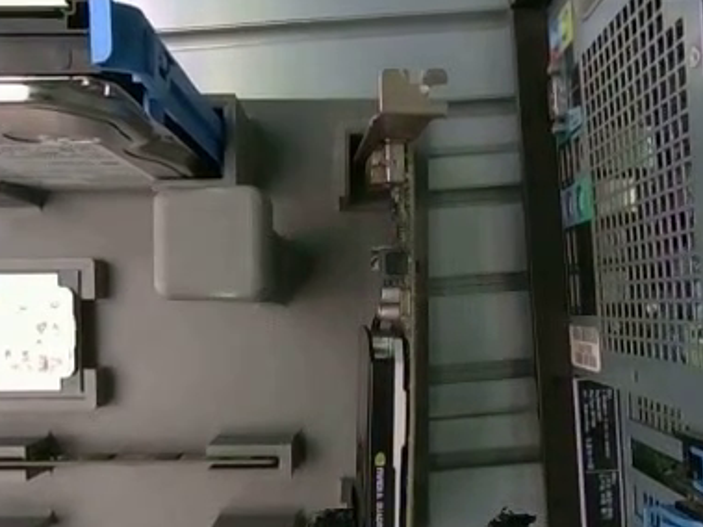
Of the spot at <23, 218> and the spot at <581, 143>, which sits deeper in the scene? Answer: spot at <23, 218>
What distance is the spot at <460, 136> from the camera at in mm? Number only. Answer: 334
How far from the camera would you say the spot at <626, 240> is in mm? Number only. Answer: 241
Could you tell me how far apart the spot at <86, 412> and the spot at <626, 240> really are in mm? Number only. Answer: 238
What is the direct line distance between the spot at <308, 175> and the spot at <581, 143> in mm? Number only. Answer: 118
